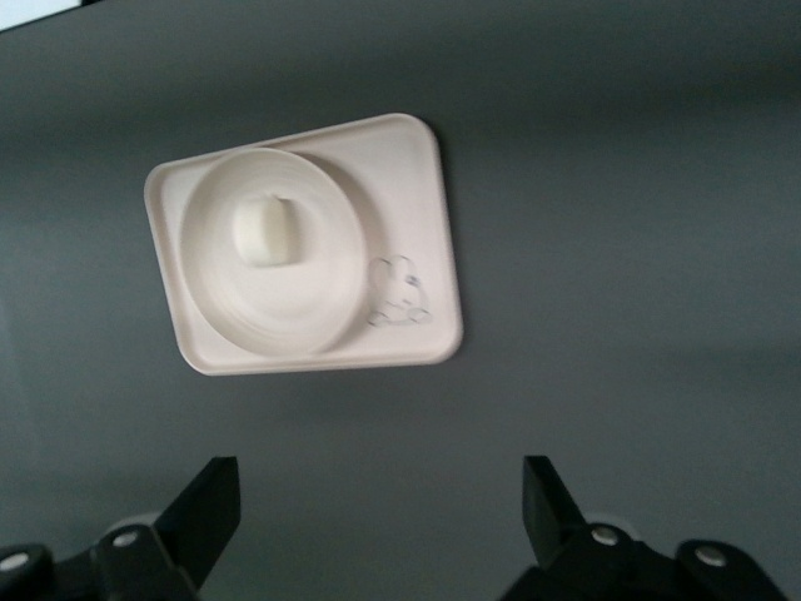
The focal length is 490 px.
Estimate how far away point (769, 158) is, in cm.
35.2
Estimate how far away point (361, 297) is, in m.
0.455
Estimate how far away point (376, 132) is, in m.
0.423
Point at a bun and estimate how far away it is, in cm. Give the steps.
Location: (265, 233)
Edges: (262, 198), (267, 266)
Apparent size = sqrt((267 - 262)^2 + (266 - 198)^2) = 68 px
True size ≈ 6.4 cm
Depth = focal length * true size / apparent size = 490 * 6.4 / 68 = 46.1 cm
